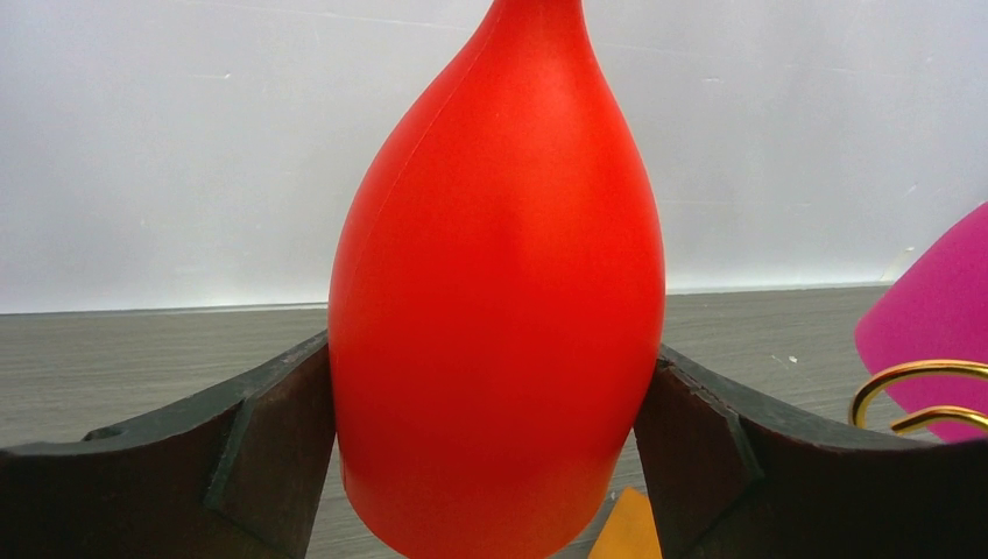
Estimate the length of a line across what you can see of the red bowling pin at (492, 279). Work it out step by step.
Physical span ~ 6.6 cm
Edge pixels: (331, 279), (664, 279)
Apparent span = 664 - 331 = 333 px
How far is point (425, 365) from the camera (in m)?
0.091
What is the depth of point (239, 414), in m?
0.087
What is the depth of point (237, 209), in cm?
40.5
